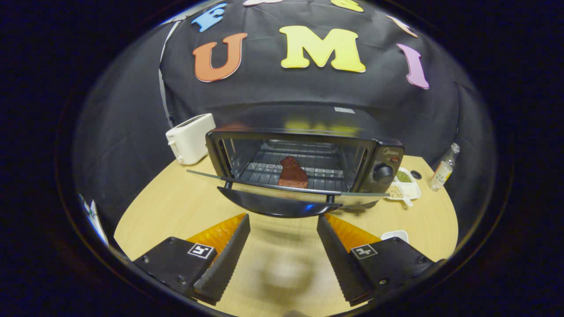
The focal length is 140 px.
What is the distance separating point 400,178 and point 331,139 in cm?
33.7

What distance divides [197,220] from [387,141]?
1.394ft

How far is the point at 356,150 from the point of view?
0.252 m

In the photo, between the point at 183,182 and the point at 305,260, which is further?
the point at 183,182

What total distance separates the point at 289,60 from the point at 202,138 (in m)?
0.509

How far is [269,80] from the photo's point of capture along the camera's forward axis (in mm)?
500

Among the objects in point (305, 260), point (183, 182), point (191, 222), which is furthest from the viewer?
point (183, 182)

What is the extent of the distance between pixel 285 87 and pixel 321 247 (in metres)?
0.615

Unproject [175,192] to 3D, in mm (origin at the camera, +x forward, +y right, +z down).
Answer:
(340, -357, 118)

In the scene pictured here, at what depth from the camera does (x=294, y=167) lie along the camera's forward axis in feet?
1.038

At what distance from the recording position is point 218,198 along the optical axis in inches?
13.06

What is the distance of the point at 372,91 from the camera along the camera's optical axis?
0.440 meters

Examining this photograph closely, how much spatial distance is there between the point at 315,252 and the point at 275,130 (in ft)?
0.843

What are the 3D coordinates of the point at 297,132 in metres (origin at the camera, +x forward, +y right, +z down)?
(0.194, 0.016, -0.045)

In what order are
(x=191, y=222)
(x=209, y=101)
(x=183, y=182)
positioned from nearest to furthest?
(x=191, y=222)
(x=183, y=182)
(x=209, y=101)

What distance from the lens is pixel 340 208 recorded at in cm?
29.3

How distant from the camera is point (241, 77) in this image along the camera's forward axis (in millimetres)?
500

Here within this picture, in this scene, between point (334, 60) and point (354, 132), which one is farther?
point (334, 60)

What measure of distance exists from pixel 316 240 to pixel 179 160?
0.550 metres

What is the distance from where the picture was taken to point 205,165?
0.465 m

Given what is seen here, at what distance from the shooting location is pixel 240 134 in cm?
21.5

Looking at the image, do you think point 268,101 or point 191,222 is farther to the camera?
point 268,101

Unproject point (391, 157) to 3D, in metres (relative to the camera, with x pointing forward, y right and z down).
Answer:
(0.171, 0.161, -0.005)
